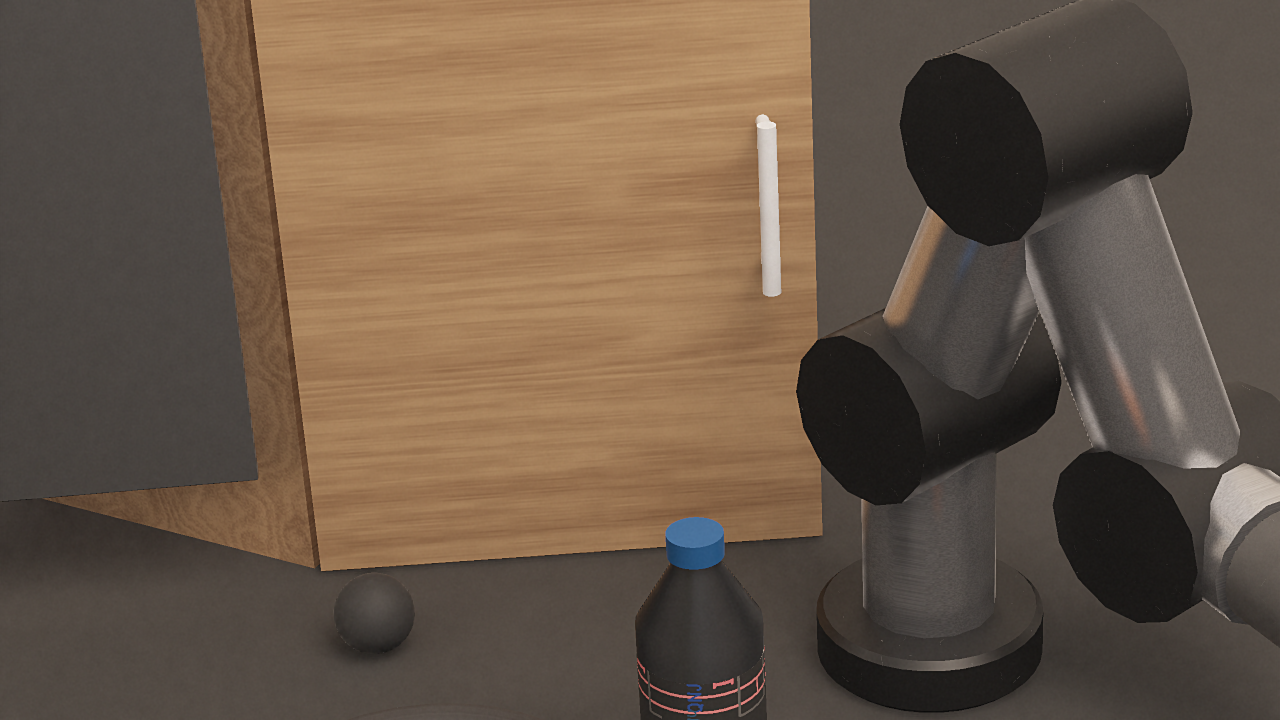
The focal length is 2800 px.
Give the depth of the ball seen at (374, 613) relative to the camera. [meters] Digits only.
1.64
Point (240, 162) or point (1104, 243), which one's closer?
point (1104, 243)
Is point (326, 317) nearer the camera than the bottle seen at (700, 635), or is it the reverse?
bottle seen at (700, 635)
Find out if point (265, 126) is farther than 3 metres from the camera
Yes or no?
No.
Tell me the distance between the camera and point (825, 321). [meters] Digits only.
2.02
What distance separates point (1218, 557) from point (265, 126) in meters? Digits only.
0.59
Can you tell how far point (1218, 557) is from the camera in meters? Digits only.
1.45
For this image, determine the depth of point (959, 372). [meters] Digits only.
1.50
